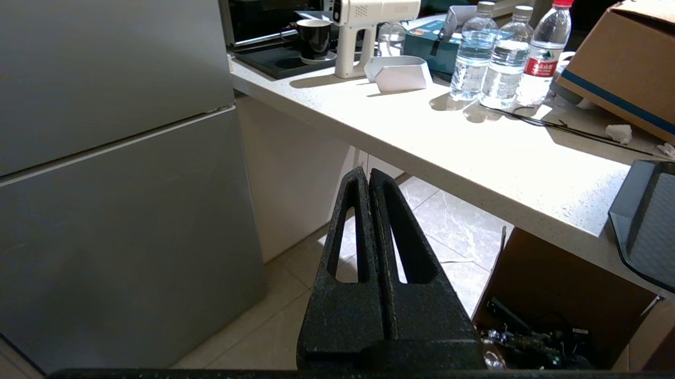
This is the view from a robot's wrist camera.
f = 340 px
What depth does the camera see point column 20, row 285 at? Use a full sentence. The z-distance from the camera to point column 20, row 285 is 67.6 centimetres.
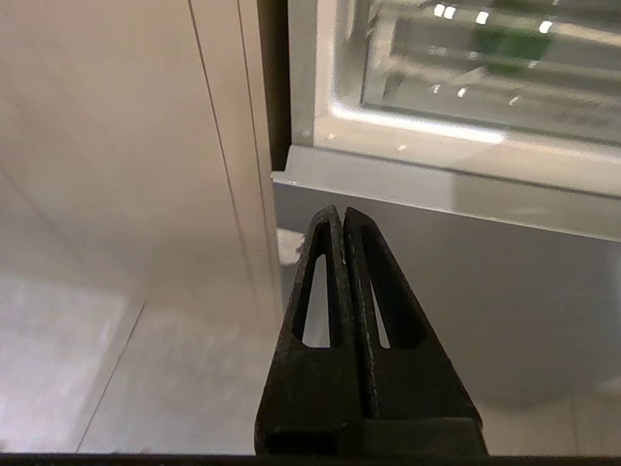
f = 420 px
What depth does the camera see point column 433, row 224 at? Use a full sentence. The z-distance from the camera to point column 433, row 224 is 49.0 centimetres.
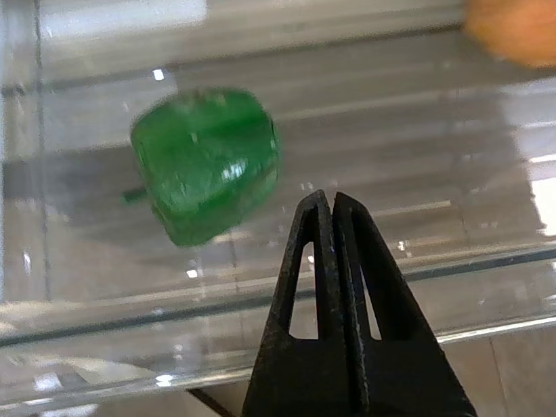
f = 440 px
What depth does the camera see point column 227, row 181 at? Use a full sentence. The z-distance from the camera to point column 227, row 181 is 23.9 centimetres.
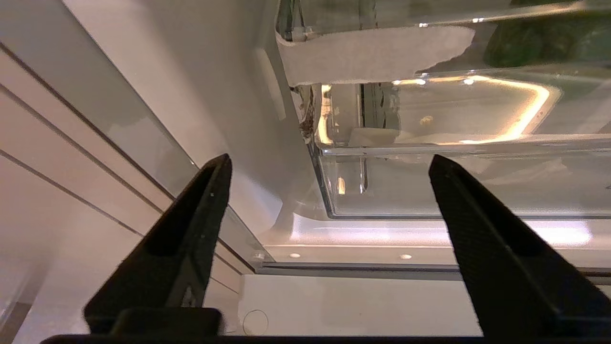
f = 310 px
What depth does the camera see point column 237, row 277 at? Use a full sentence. The z-distance from the camera to point column 237, row 277 is 26.6 centimetres.
